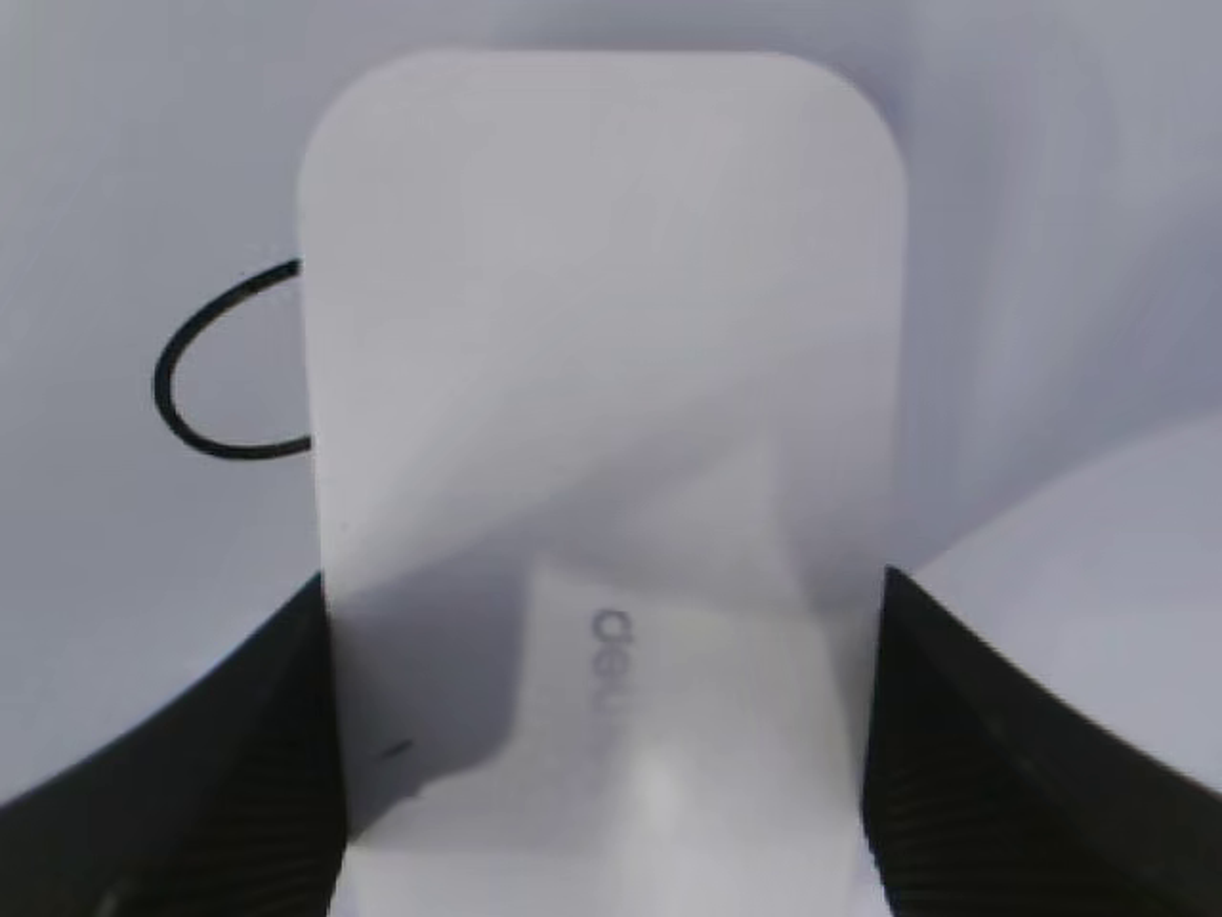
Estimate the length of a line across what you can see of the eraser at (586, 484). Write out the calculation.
True span ≈ 6.1 cm
Edge pixels: (316, 484), (888, 484)
Span in the image = 888 − 316 = 572 px
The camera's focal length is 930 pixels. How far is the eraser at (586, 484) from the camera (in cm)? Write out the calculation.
Depth = focal length × true span ÷ span in the image = 930 × 6.1 ÷ 572 = 9.9 cm
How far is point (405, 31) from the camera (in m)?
0.120
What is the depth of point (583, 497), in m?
0.099
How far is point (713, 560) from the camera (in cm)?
10.1
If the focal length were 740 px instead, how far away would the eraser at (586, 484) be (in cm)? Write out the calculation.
Depth = focal length × true span ÷ span in the image = 740 × 6.1 ÷ 572 = 7.9 cm
